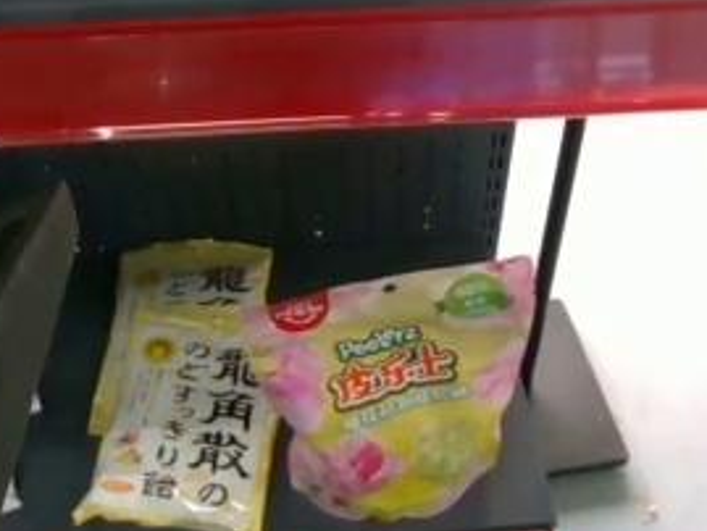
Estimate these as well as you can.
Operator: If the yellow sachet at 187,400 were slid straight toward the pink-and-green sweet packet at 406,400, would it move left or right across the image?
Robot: Right.
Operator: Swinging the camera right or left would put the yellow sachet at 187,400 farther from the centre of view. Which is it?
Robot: Right.
